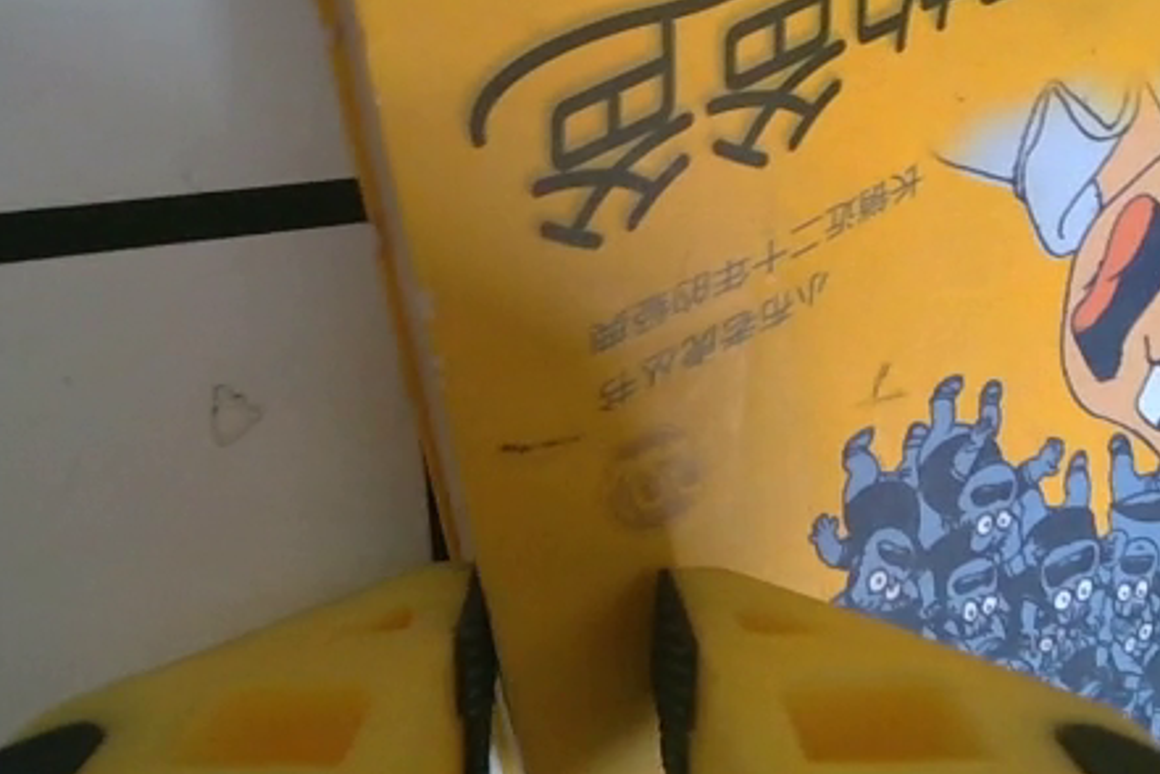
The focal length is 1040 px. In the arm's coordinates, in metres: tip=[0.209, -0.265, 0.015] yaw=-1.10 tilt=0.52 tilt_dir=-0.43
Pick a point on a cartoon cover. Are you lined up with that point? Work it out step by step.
Cartoon cover: pixel (908, 125)
Where the gripper would land: (576, 614)
Error right in the picture ≈ 0.028 m
Error up in the picture ≈ 0.044 m
Picture right, in the arm's axes = (cos(yaw), sin(yaw)) = (cos(-1.10), sin(-1.10)) = (0.454, -0.891)
Picture up, in the arm's axes = (-sin(yaw), cos(yaw)) = (0.891, 0.454)
Move = error right · picture right + error up · picture up = 0.028 · (0.454, -0.891) + 0.044 · (0.891, 0.454) = (0.052, -0.005) m
Goal = tip + move = (0.209, -0.265) + (0.052, -0.005) = (0.261, -0.270) m
Length of the move = √(0.052² + (-0.005)²) = 0.052 m
Lined up (within 0.02 m)? 0.052 ≥ 0.02, so no
